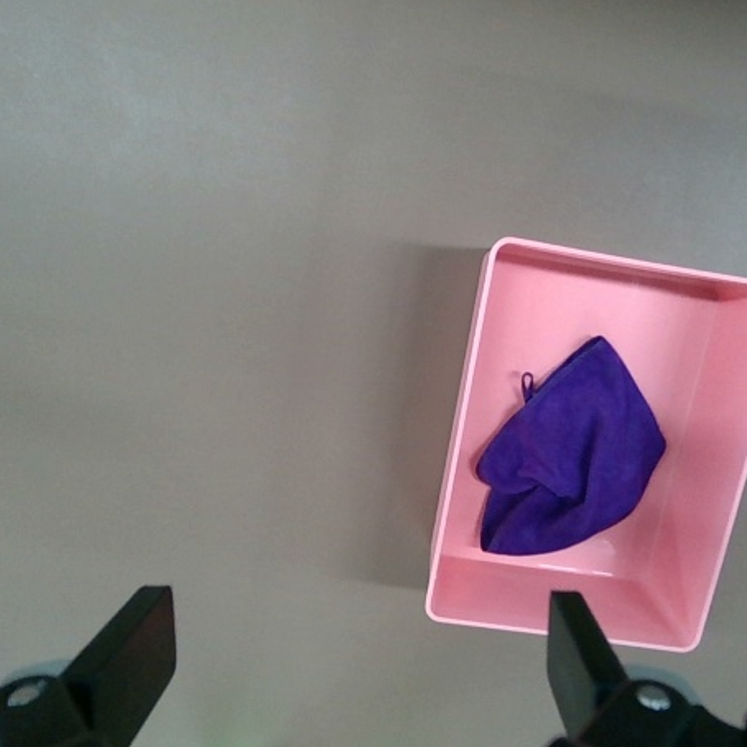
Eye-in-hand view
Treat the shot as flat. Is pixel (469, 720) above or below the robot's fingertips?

Pixel (469, 720) appears below the robot's fingertips in the shot.

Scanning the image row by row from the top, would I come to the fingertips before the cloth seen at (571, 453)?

No.

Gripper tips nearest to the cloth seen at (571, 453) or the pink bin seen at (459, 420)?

Checking the cloth seen at (571, 453) against the pink bin seen at (459, 420), the one nearer my gripper is the pink bin.

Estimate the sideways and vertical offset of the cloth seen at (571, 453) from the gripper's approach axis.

The alignment correction needed for the cloth seen at (571, 453) in the gripper frame is 16.2 cm right and 6.2 cm down.

